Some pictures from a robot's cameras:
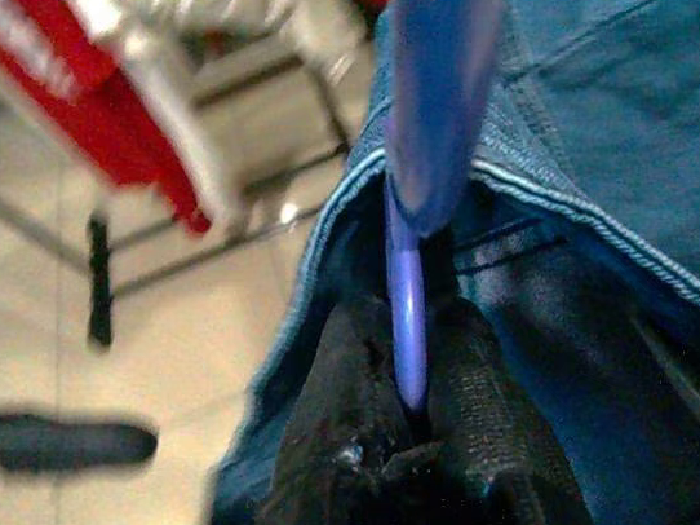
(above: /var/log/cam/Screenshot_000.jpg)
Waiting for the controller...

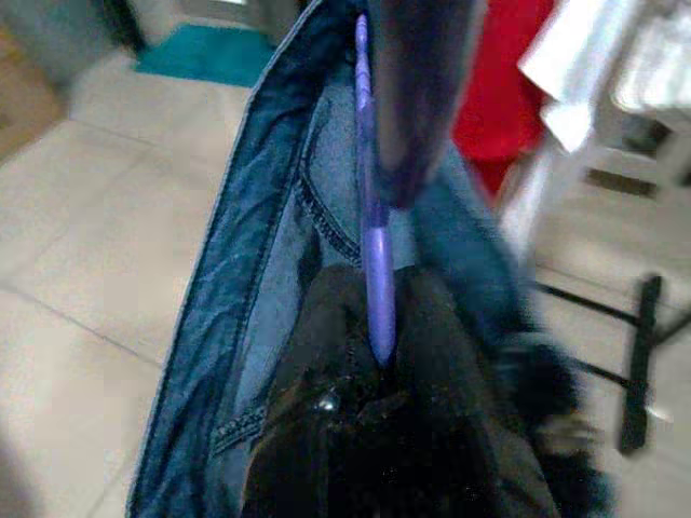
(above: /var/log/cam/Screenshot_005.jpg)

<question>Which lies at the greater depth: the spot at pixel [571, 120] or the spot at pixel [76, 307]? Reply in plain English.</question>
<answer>The spot at pixel [76, 307] is more distant.</answer>
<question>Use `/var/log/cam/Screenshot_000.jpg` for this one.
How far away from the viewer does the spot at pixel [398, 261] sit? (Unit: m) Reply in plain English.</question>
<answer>0.073 m from the camera.</answer>
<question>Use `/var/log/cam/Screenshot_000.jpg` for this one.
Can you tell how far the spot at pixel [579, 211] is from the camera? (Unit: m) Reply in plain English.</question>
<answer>The spot at pixel [579, 211] sits about 0.079 m away.</answer>
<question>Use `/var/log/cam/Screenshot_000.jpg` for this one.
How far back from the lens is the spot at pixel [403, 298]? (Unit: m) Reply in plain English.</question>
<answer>About 0.071 m from the camera.</answer>
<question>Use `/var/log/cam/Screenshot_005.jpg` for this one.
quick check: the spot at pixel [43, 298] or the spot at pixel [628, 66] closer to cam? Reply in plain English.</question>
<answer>Should be the spot at pixel [628, 66].</answer>
